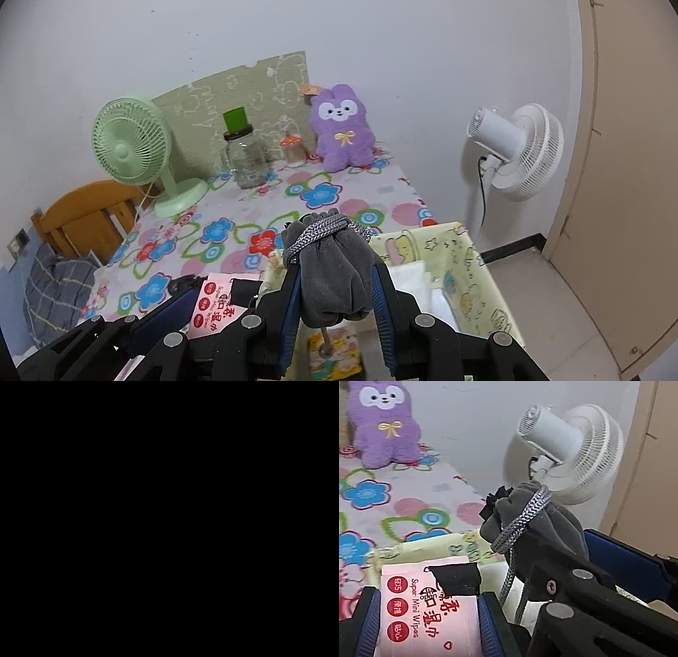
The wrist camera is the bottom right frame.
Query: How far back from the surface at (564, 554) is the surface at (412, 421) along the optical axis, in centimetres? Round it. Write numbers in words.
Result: Forty-five centimetres
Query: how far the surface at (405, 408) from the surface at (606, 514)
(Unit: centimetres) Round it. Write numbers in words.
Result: One hundred seven centimetres
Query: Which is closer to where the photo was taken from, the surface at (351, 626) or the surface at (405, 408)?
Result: The surface at (351, 626)
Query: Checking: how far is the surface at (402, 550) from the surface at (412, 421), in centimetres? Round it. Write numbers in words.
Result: Forty-one centimetres
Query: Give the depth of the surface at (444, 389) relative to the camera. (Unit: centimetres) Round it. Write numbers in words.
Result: Sixty-eight centimetres
